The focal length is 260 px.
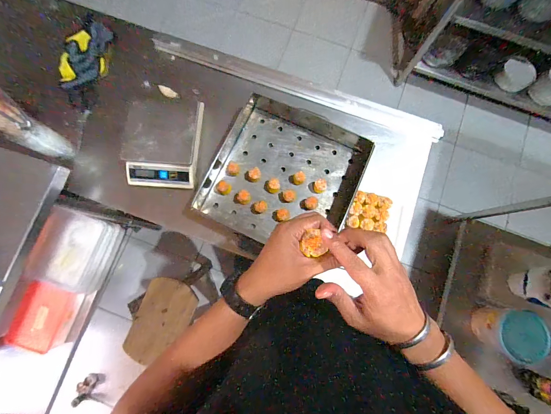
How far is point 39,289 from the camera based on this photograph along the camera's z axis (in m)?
0.98

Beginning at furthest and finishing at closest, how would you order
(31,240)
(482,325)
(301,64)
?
(301,64), (482,325), (31,240)

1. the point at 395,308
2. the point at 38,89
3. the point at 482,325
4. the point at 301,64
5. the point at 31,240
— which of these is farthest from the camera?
the point at 301,64

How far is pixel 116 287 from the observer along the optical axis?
1.41 m

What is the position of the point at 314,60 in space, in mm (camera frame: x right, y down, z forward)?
(257, -947, 1714)

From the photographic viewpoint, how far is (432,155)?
1.50 meters

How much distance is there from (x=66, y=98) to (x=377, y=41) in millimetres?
1657

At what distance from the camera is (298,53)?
1715 millimetres

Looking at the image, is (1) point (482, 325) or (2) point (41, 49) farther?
(1) point (482, 325)

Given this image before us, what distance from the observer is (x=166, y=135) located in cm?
67.4

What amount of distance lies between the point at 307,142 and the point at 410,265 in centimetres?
116.1

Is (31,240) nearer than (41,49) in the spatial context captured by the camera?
Yes

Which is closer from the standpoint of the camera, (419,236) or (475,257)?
(475,257)

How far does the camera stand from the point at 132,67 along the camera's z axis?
79.1 centimetres

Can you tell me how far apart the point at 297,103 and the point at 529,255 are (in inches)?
44.01

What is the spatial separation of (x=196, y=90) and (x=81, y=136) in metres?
0.34

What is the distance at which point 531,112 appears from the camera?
1530mm

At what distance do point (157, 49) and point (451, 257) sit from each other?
156.0cm

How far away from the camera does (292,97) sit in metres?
0.80

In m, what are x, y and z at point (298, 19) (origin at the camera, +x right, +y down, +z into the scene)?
(0.141, -1.149, 1.625)

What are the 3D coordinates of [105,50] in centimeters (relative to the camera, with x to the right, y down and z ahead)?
(-50.1, -46.0, 77.8)

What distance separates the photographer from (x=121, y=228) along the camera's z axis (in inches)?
42.57

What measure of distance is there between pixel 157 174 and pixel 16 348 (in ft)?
2.78
